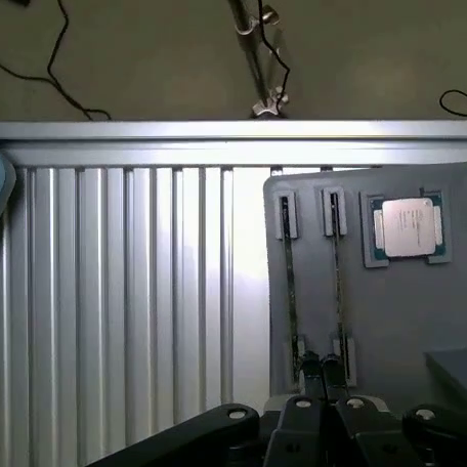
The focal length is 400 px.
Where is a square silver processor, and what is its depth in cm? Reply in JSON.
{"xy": [404, 224], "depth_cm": 29.4}
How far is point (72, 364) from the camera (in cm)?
32.5
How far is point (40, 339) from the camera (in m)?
0.325
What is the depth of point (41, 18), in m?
1.153
